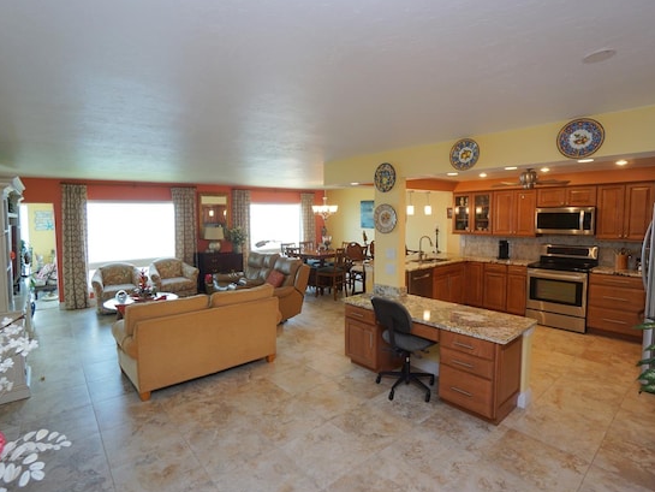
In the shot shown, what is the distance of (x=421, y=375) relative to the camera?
3743 mm

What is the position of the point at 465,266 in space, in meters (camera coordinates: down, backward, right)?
(0.37, -6.53, 2.49)

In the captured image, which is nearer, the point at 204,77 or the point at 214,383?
the point at 204,77

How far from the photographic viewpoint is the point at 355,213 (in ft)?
34.9

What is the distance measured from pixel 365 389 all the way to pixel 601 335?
3891 mm

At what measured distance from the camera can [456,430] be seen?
2999 millimetres

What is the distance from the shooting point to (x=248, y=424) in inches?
120

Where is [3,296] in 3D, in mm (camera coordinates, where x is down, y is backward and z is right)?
(500, -3395, -3217)

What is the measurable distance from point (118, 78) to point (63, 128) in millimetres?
1519

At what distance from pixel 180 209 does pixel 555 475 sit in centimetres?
801

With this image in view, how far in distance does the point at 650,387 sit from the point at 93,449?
13.0 feet

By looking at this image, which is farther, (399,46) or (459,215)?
(459,215)

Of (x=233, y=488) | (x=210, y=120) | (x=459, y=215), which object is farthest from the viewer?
(x=459, y=215)

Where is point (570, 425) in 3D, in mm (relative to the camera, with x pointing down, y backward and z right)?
(1507, -3073, 2035)

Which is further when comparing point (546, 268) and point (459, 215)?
point (459, 215)

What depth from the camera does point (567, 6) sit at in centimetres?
137

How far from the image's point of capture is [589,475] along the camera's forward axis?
2491 millimetres

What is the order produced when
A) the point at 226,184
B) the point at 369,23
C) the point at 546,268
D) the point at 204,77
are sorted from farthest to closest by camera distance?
the point at 226,184 → the point at 546,268 → the point at 204,77 → the point at 369,23

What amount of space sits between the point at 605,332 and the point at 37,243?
11.5 metres

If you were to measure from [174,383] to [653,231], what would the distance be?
523cm

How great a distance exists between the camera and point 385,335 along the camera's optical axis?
361 centimetres

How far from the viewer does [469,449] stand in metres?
2.75

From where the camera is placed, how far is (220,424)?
10.0 feet
